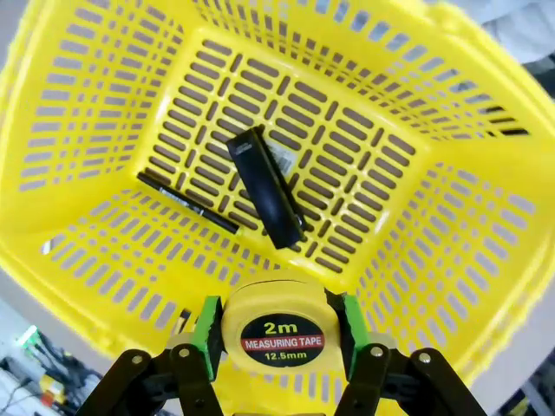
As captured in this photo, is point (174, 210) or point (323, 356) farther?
point (174, 210)

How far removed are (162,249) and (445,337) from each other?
23.7cm

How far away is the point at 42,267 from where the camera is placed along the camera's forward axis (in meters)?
0.177

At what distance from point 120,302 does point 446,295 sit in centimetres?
23.4

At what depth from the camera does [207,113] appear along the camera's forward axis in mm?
307

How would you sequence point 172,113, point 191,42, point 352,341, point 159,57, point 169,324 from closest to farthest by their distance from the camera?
point 352,341
point 169,324
point 159,57
point 191,42
point 172,113

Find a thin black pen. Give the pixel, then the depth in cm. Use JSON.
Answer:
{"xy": [186, 204], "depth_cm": 32.4}

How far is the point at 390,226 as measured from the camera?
0.316 meters

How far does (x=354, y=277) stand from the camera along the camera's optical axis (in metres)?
0.339

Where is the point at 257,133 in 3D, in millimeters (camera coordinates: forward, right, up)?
(294, -20, 78)

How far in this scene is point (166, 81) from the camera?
29.1cm

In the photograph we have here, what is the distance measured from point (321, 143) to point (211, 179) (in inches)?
4.75

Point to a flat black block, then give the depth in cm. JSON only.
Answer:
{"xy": [264, 186], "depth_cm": 27.6}

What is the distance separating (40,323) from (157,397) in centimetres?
52.6

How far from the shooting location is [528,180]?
16.3 centimetres

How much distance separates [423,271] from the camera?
9.44 inches

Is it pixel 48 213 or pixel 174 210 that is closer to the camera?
pixel 48 213

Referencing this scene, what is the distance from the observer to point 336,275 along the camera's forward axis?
0.347m

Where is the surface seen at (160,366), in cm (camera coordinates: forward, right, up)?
(9.6, -4.1, -5.2)
